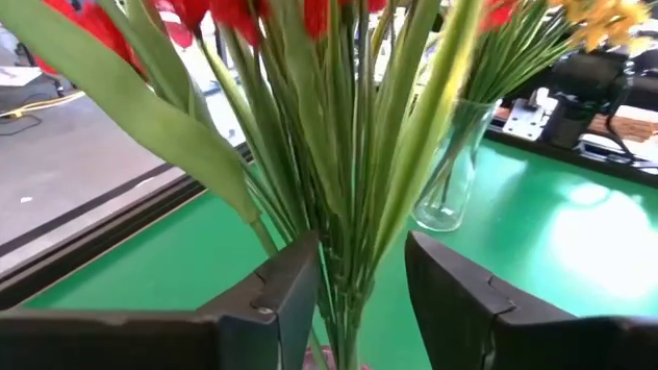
Figure out whether the point at (313, 269) or the point at (537, 162) is nearer the camera. Answer in a sentence.
Out of the point at (537, 162) and the point at (313, 269), closest to the camera is the point at (313, 269).

How much distance separates the camera from the point at (606, 311)? Answer in a sentence.
Measured from the camera, the point at (606, 311) is 30.1 centimeters away.

Is the point at (277, 154) nearer than 15 centimeters to the camera or not? (Y/N)
Y.

Based on this photo, what's the distance between the green stems at (345, 205) and the point at (358, 40)? Answer in a sentence.
The direct distance between the green stems at (345, 205) and the point at (358, 40) works out to 4.6 centimeters.

how far away is the point at (591, 85) from the camera in this shot
Answer in a sentence.
The distance between the camera and the point at (591, 85) comes out to 45.2 centimeters.

For this image, determine the depth of the green stems at (345, 205). Answer in a sentence.
The range from the camera to the green stems at (345, 205) is 10.2 centimeters.

Please give distance of the point at (591, 85) from the point at (251, 77). Answer in a sentence.
The distance of the point at (591, 85) from the point at (251, 77) is about 53.1 centimeters.

What's the depth of the point at (251, 77) in this frame? Answer in a sentence.
In camera coordinates, the point at (251, 77) has a depth of 9.4 centimeters.

